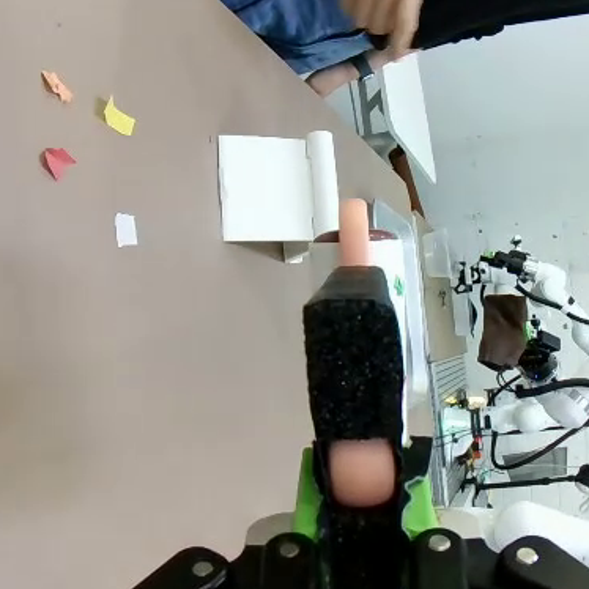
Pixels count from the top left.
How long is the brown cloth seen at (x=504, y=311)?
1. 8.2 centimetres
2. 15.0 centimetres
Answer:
2. 15.0 centimetres
